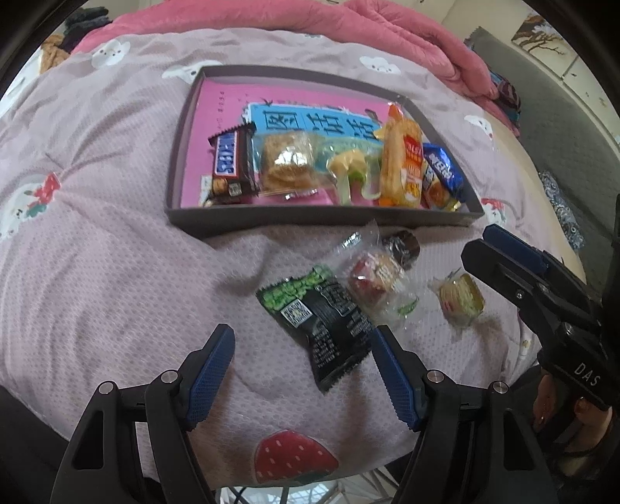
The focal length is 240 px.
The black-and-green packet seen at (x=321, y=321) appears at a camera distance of 13.2 cm.
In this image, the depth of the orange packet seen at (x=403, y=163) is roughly 16.8 cm.
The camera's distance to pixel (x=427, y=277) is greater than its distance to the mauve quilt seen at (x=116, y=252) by 6.7 cm.
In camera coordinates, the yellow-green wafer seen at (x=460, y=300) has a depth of 16.4 cm.
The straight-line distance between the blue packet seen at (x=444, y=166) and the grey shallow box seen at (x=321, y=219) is 14.9 cm.
